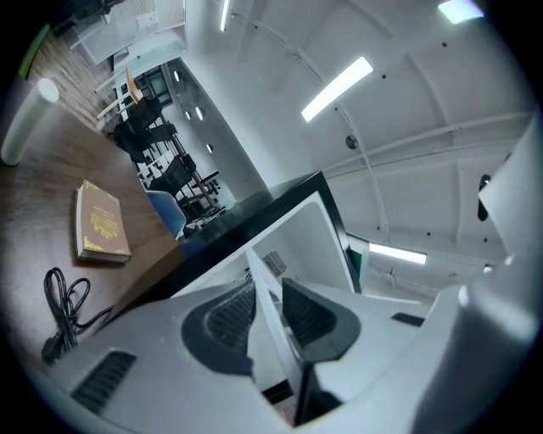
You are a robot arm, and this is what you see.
Question: Measure how far the spot at (384, 239) and the spot at (313, 130) are from each other. Use feet.
Answer: Approximately 9.4 ft

Question: What's the depth of the spot at (316, 227) in this frame (feet)?
Answer: Approximately 0.7 ft

Question: How far from the camera would you say the spot at (315, 132) is (feet)?
Answer: Approximately 8.1 ft

